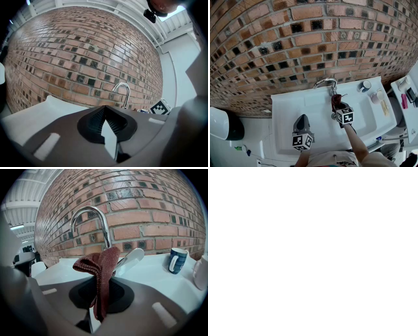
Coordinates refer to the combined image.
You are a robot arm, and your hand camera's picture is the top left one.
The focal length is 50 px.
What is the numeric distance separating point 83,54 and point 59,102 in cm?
35.4

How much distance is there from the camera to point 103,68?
0.343 metres

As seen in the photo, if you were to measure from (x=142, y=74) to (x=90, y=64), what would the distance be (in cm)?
57.2

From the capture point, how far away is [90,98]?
308 mm

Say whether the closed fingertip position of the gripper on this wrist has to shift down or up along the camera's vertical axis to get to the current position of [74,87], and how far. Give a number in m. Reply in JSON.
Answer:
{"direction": "up", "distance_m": 0.026}

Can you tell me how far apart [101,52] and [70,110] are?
447 mm

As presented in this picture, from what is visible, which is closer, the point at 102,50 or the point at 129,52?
the point at 102,50

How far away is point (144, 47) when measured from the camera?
22.57 inches

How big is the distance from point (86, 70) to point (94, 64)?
0.076m

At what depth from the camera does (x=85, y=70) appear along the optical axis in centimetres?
30.6

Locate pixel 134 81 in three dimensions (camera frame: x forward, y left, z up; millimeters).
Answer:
(433, -298, 14)

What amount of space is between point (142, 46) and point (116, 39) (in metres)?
0.527

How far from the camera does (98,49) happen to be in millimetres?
337

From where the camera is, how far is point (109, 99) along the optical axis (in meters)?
0.348

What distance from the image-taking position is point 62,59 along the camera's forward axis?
0.845 feet

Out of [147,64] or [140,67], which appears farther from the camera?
[147,64]

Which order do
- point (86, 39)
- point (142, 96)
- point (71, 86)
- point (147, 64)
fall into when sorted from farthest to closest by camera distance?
point (147, 64), point (142, 96), point (86, 39), point (71, 86)

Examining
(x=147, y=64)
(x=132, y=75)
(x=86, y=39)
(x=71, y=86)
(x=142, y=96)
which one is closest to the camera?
(x=71, y=86)

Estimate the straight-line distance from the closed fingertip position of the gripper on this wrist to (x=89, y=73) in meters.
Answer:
0.256

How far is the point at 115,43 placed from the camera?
0.390 meters

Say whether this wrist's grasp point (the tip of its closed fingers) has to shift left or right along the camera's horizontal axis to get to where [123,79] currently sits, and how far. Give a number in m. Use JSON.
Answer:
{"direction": "right", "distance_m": 0.151}

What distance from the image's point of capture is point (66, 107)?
0.240 meters

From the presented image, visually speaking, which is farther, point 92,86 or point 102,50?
point 102,50

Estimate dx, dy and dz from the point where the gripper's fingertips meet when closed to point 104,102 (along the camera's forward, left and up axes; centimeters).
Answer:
(22.5, 0.6, -8.5)

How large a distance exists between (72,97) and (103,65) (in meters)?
0.302

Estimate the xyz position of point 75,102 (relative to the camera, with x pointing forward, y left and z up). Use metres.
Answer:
(0.276, 0.184, -0.129)

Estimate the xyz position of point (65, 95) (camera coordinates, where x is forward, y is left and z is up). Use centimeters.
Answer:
(26.0, 24.4, -8.0)
